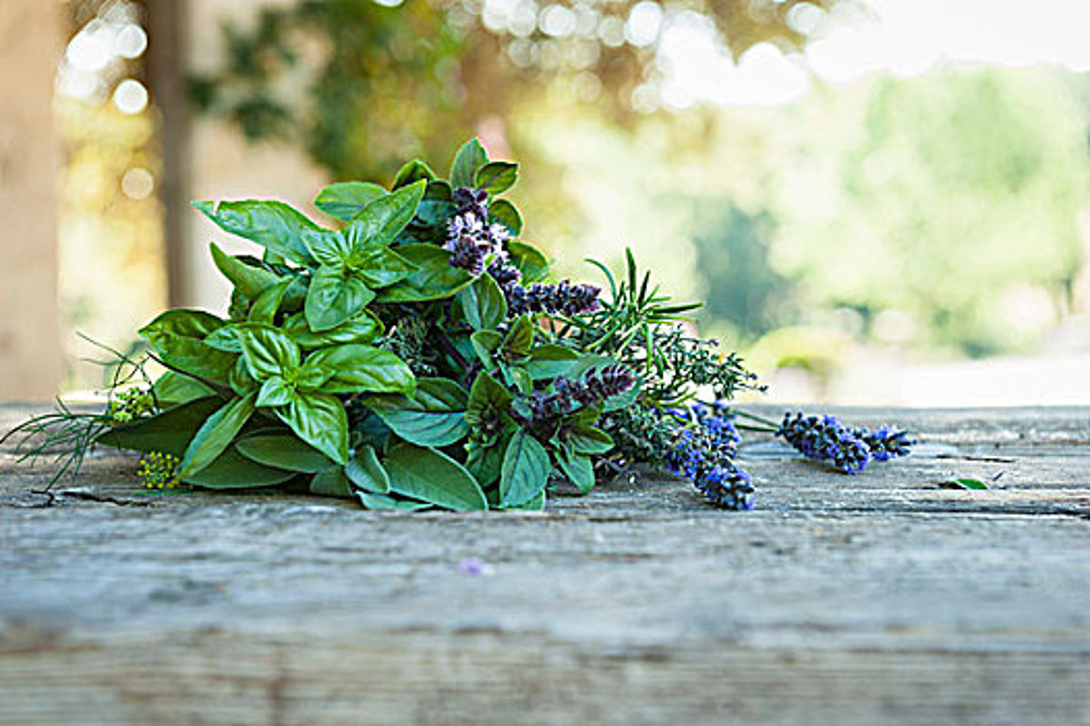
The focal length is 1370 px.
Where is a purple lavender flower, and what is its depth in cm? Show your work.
Location: (711, 459)
Edges: (684, 409), (738, 509)
Size in the image = √((738 − 684)² + (509 − 409)²) = 114 px
Real size ≈ 4.7 cm
Depth = focal length × real size ÷ size in the image = 1370 × 4.7 ÷ 114 = 56.5 cm
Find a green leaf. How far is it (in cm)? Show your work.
Location: (264, 225)
Edges: (195, 202), (309, 252)
Size in the image = √((309 − 195)² + (252 − 202)²) = 124 px
Real size ≈ 5.1 cm
Depth = focal length × real size ÷ size in the image = 1370 × 5.1 ÷ 124 = 56.3 cm
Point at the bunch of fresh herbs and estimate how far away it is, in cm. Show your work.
Location: (411, 364)
Edges: (13, 432), (753, 382)
Size in the image = √((753 − 13)² + (432 − 382)²) = 742 px
Real size ≈ 29.9 cm
Depth = focal length × real size ÷ size in the image = 1370 × 29.9 ÷ 742 = 55.2 cm
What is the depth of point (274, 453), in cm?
53.4
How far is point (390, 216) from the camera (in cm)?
55.4
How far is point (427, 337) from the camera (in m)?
0.580
